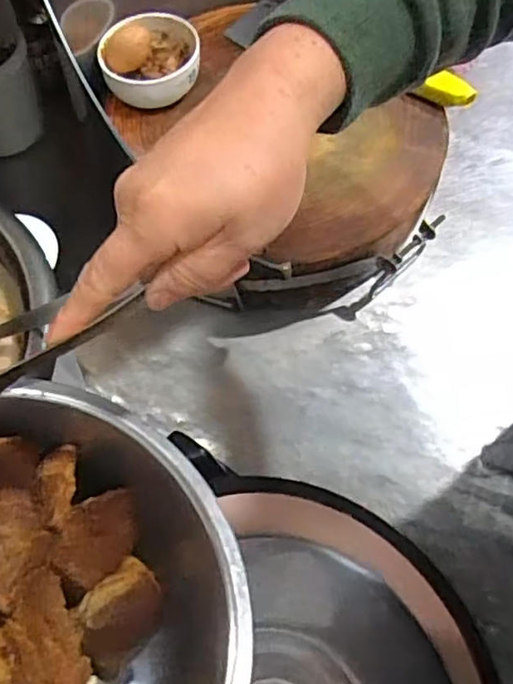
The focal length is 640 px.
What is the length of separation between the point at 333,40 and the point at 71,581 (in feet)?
0.962

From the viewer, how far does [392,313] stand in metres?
0.681

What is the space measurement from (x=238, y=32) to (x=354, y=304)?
1.169ft

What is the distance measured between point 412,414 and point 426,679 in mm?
238

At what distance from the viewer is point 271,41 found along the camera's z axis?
295mm

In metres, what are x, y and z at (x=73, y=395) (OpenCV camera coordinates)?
(-0.103, 0.028, 0.341)

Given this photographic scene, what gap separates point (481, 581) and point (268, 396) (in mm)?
235

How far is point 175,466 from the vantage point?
0.341 metres

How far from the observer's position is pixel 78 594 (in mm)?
332

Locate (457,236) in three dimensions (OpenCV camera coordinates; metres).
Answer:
(0.210, -0.118, 0.728)

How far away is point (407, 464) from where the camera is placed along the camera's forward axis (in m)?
0.622

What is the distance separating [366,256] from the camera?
0.634 m

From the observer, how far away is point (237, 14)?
743 mm

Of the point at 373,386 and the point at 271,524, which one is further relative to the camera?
the point at 373,386

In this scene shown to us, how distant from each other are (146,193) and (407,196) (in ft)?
1.412

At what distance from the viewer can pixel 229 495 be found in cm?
50.5

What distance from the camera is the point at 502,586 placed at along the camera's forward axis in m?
0.581

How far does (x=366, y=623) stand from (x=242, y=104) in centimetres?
38.5

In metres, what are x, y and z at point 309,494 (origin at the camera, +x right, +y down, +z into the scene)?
(0.035, 0.116, 0.519)
